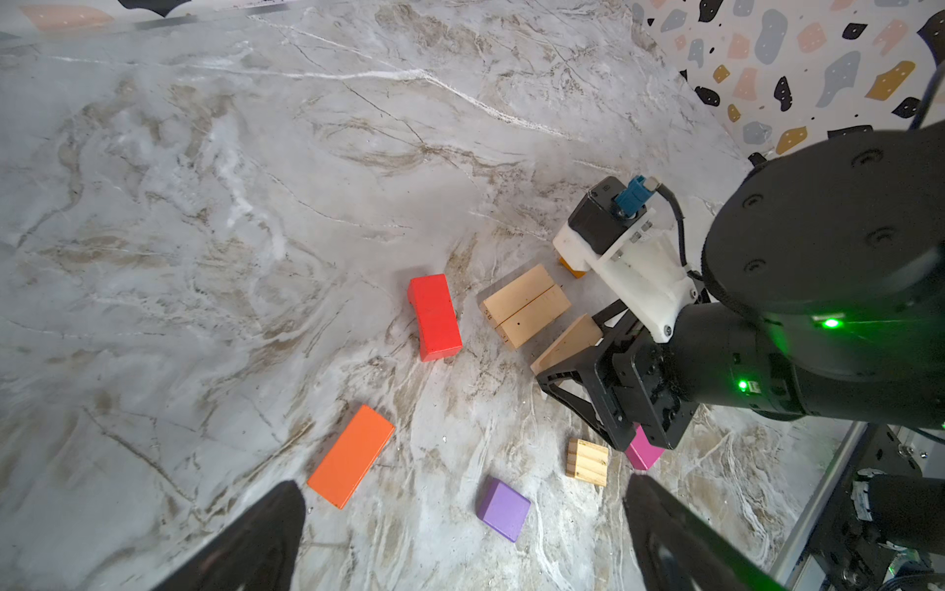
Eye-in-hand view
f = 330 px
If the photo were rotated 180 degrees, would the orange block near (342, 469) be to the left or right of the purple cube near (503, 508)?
Right.
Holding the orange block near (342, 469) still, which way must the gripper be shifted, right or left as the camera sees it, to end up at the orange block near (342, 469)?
Left.
